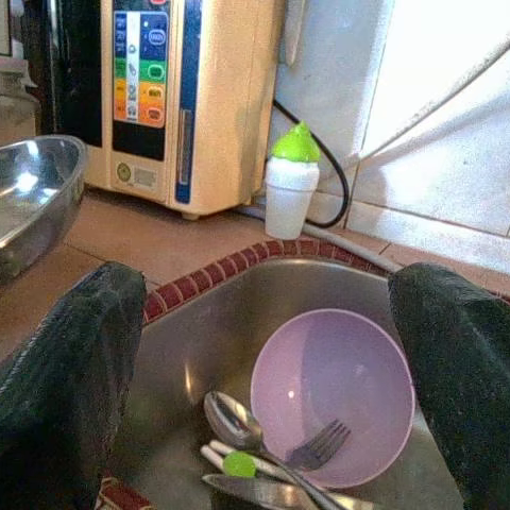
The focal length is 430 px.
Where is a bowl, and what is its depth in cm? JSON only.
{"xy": [329, 366], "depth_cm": 38.8}
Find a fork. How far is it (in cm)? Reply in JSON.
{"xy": [315, 452], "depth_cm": 36.8}
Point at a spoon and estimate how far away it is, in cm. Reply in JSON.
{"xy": [232, 422], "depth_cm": 37.8}
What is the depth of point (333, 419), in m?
0.390
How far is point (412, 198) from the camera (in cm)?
46.7
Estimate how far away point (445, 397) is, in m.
0.076
